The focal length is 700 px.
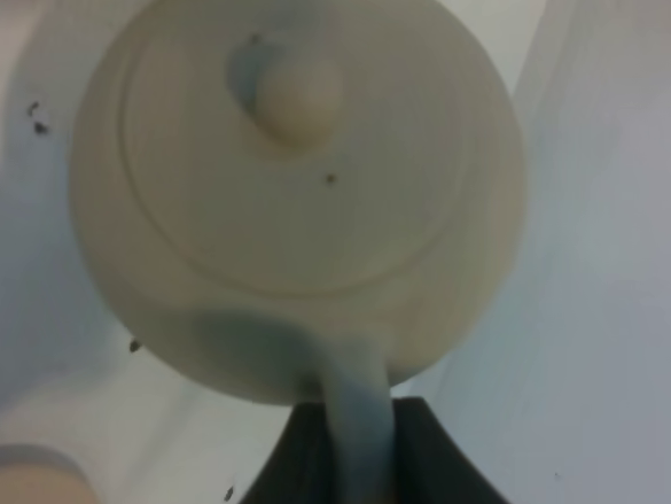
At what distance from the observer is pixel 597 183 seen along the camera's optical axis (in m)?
0.453

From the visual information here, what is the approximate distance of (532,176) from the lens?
0.467 metres

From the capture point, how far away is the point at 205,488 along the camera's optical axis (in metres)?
0.314

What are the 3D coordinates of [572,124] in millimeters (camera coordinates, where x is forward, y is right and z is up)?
(454, 152, 82)

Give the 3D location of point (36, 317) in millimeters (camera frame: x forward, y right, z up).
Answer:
(216, -92, -20)

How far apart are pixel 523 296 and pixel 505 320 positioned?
21 millimetres

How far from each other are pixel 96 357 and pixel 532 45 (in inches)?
12.22

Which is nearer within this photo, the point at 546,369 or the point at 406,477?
the point at 406,477

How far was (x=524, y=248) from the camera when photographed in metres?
0.475

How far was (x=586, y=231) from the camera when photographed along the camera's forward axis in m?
0.458

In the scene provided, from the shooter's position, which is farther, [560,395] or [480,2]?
[560,395]

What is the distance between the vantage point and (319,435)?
0.333ft

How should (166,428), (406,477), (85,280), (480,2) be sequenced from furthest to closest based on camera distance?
(480,2)
(166,428)
(85,280)
(406,477)

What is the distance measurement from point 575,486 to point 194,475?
0.291 meters

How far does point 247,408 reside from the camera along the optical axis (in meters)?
0.319

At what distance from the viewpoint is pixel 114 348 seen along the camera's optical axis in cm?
24.7

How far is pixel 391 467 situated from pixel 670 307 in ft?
1.297

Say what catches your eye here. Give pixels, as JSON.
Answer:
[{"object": "teapot", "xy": [296, 187]}]
